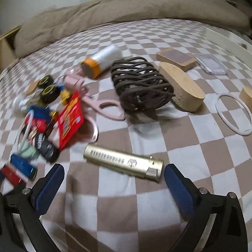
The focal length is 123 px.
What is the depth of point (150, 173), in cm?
10.1
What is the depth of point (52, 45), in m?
0.52
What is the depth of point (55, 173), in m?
0.09
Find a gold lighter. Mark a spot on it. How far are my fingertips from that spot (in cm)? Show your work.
Where the fingertips would meet: pixel (115, 164), depth ~ 12.9 cm
Gold lighter: pixel (123, 165), depth ~ 11.1 cm
Forward = object depth - fingertip depth = 11.1 - 12.9 = -1.8 cm
Right of the fingertips ~ 0.7 cm
Down from the fingertips ~ -0.4 cm
Distance = sqrt(forward**2 + right**2 + down**2) = sqrt((-1.8)**2 + 0.7**2 + (-0.4)**2) = 2.0 cm
